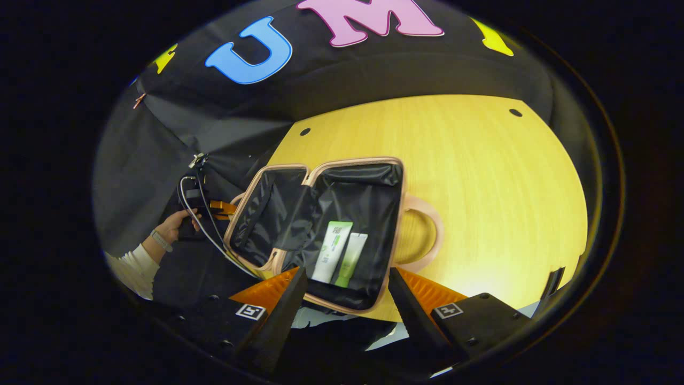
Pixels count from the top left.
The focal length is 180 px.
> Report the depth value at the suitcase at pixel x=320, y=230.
Maybe 38.0cm.
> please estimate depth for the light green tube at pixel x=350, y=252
I'd estimate 29.6cm.
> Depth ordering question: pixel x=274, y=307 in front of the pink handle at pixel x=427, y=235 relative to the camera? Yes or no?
yes
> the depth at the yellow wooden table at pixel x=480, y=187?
Roughly 28.5cm from the viewpoint.
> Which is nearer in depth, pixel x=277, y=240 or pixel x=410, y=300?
Pixel x=410, y=300 is nearer.
